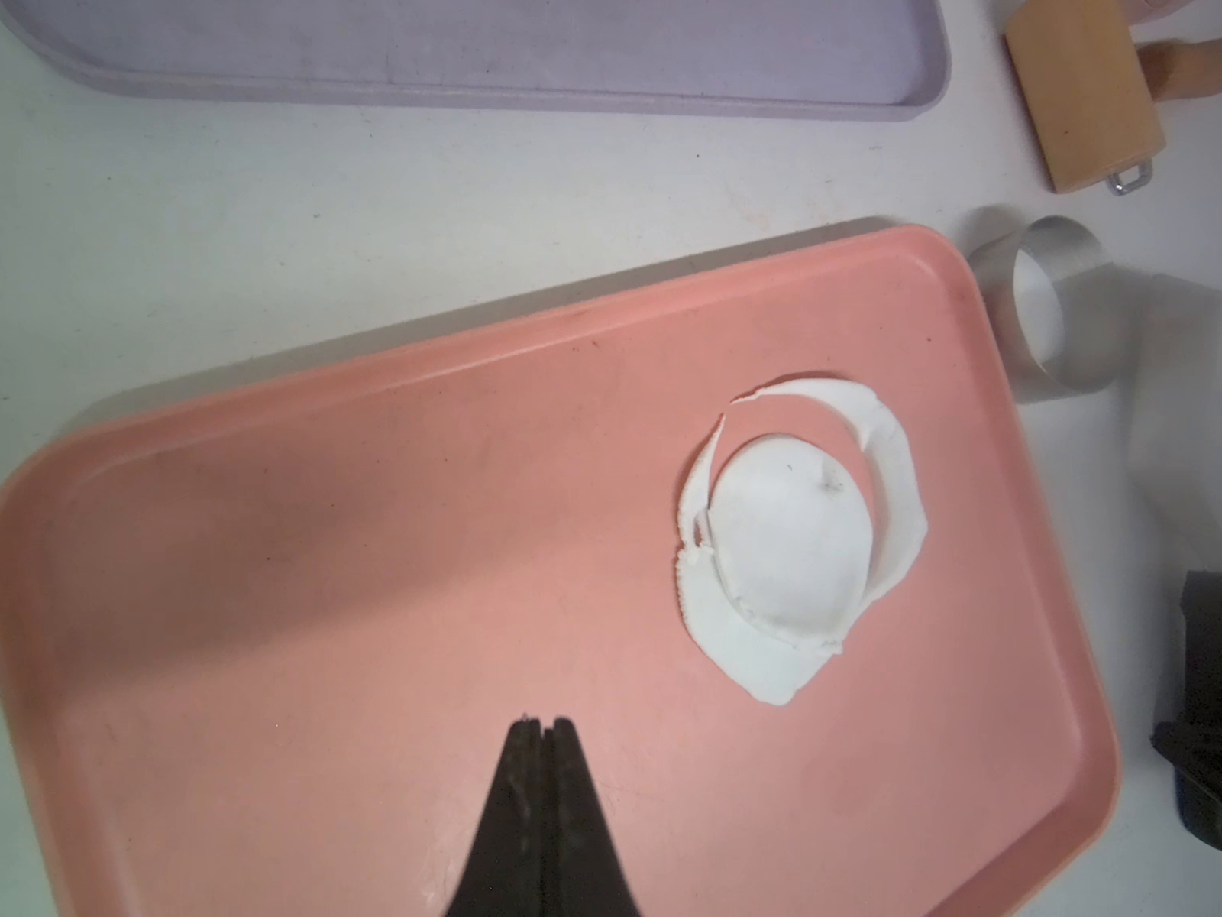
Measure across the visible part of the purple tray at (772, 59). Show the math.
True size ≈ 37.8 cm
Edges: (47, 59), (948, 59)
Size in the image = 948 - 47 = 901 px
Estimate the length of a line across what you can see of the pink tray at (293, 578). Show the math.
True size ≈ 39.7 cm
Edges: (29, 798), (1053, 542)
Size in the image = √((1053 - 29)² + (798 - 542)²) = 1056 px
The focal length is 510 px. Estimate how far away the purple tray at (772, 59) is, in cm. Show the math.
Depth = focal length · true size / size in the image = 510 · 37.8 / 901 = 21.4 cm
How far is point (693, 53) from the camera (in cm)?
22.1
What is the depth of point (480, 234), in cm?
19.1
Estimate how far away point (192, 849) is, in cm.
15.2
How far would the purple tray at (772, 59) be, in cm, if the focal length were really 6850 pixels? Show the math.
Depth = focal length · true size / size in the image = 6850 · 37.8 / 901 = 287.4 cm
